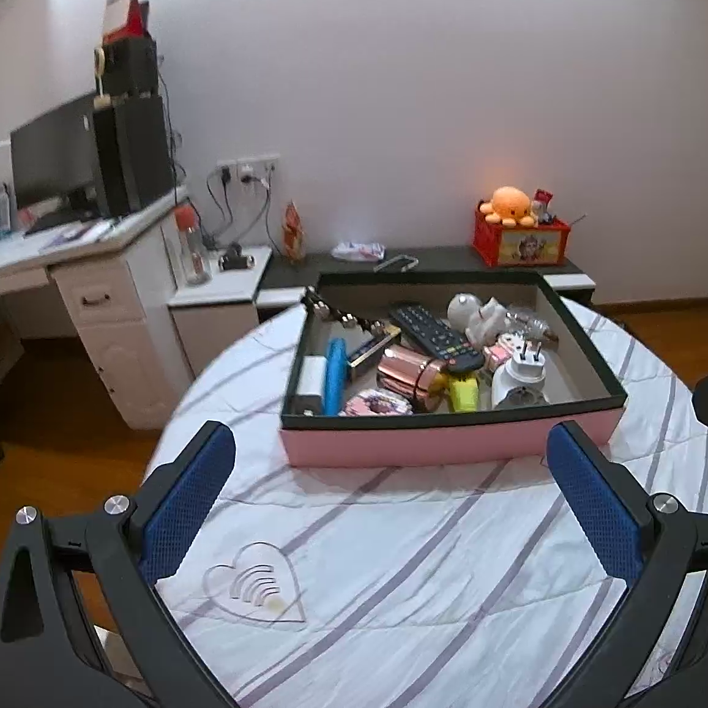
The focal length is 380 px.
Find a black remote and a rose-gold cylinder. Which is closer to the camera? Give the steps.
Black remote: pixel (442, 341), depth ~ 38.0 cm
Rose-gold cylinder: pixel (412, 375), depth ~ 31.7 cm
Compare the depths: 31.7 < 38.0
Answer: rose-gold cylinder
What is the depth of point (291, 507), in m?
0.25
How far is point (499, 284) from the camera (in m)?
0.46
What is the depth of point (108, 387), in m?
1.01
